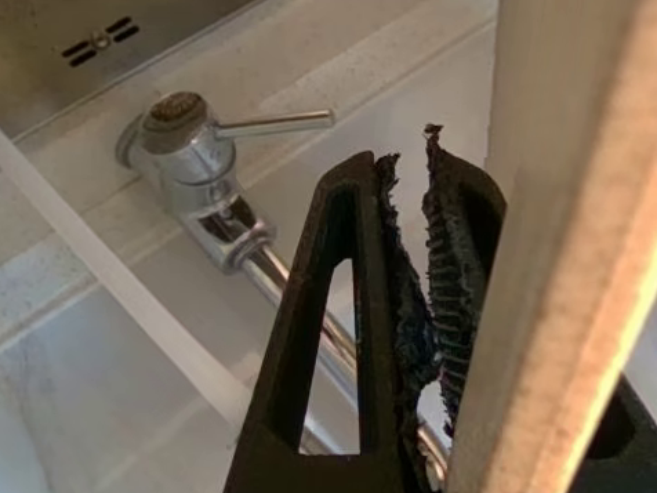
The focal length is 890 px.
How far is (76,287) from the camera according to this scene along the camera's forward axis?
1.934 feet

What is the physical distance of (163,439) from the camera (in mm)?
551

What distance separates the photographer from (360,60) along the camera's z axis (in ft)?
2.223

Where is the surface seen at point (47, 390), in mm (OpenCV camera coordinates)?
(-177, 90, 561)

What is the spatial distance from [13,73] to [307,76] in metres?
0.215

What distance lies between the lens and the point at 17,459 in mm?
540

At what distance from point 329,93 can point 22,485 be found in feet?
1.116

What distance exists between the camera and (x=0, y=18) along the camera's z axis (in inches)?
21.96

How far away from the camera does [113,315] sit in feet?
1.919

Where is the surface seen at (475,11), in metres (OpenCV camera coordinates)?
(0.118, -0.191, 0.716)

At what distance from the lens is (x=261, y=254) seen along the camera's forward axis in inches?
22.17

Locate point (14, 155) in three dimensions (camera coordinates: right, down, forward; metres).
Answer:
(-0.132, -0.038, 0.371)

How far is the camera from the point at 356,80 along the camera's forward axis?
0.672 metres

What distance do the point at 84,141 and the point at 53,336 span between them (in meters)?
0.129

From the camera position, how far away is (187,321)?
0.570 m
